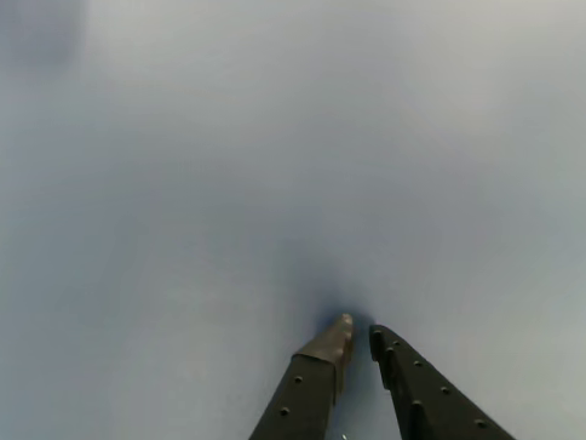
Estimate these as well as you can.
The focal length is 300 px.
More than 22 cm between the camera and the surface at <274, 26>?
no
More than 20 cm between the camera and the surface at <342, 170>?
no
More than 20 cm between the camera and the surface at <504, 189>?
no
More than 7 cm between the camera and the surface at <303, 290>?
yes
